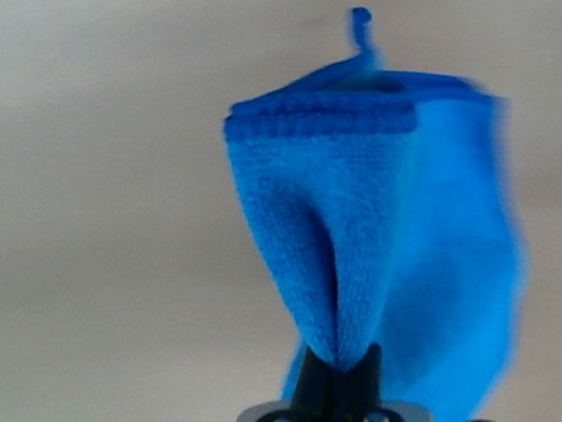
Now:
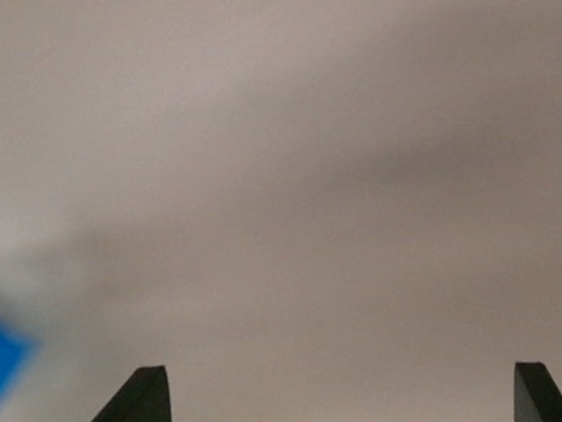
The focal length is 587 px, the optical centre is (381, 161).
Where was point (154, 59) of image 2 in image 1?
out of view
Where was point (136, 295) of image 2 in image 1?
out of view
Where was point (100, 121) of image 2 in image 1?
out of view
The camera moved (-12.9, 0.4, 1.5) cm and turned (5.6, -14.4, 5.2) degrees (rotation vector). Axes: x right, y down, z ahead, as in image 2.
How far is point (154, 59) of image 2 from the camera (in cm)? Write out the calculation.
In image 1: out of view, so can't triangulate
Depth by eye ≈ 51.7 cm
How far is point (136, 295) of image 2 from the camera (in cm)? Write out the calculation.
In image 1: out of view, so can't triangulate
Depth by eye ≈ 60.3 cm
